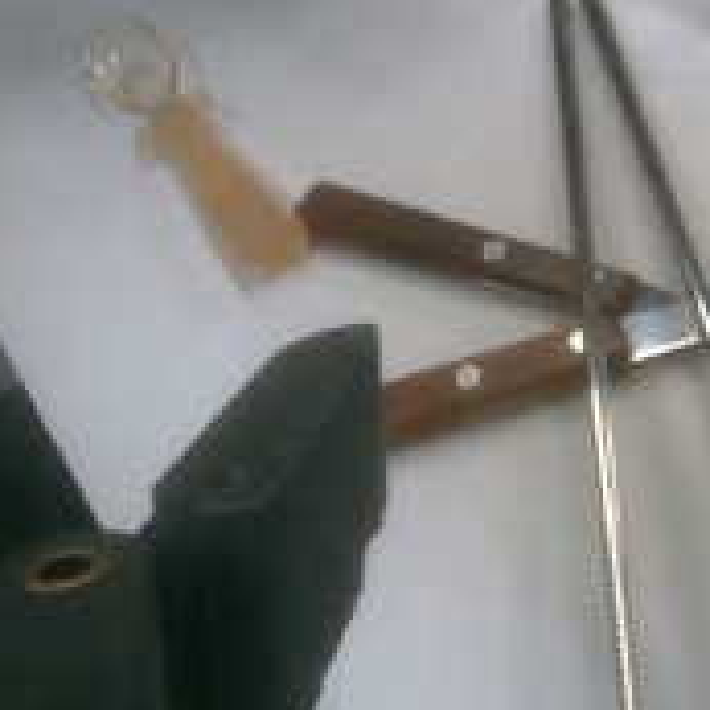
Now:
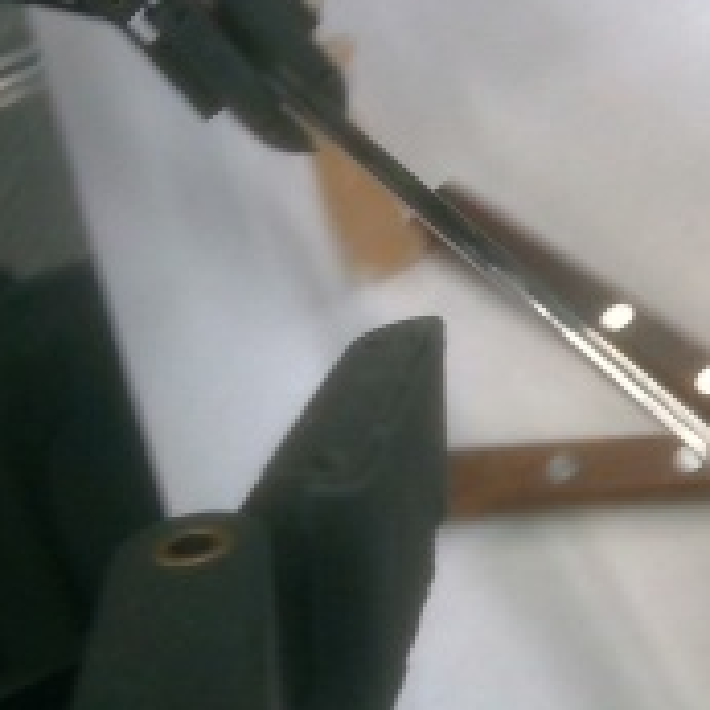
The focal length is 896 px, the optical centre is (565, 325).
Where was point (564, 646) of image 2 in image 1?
[504, 534]
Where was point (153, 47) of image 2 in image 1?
moved
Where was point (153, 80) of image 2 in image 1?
[25, 162]
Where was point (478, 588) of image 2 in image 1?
[413, 506]
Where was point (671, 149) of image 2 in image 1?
[517, 122]
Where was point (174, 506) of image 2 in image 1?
[101, 510]
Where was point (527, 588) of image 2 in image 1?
[459, 495]
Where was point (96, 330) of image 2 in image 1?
out of view
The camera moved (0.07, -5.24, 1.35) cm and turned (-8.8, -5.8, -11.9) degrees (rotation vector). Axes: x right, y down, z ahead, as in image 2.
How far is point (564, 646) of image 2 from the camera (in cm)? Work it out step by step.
Same point in image 1: (504, 534)
Lens distortion: small
With the camera's turn undone = (504, 534) rotated by (8.8, 5.8, 11.9) degrees = (568, 386)
Parallax in y = 386 − 646 = -260 px
Pixels from centre = 386 − 325 = 61 px
Depth = (focal length × move down − pixels from centre × move ahead) ÷ parallax = (896 × (-5.24) − 61 × 1.35) ÷ (-260) = (-4695.04 − 82.35) ÷ (-260) = -4777.39 ÷ (-260) = 18.4 cm
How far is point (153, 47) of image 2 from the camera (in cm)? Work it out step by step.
Same point in image 1: it moved, so can't triangulate
Depth ≈ 18.3 cm
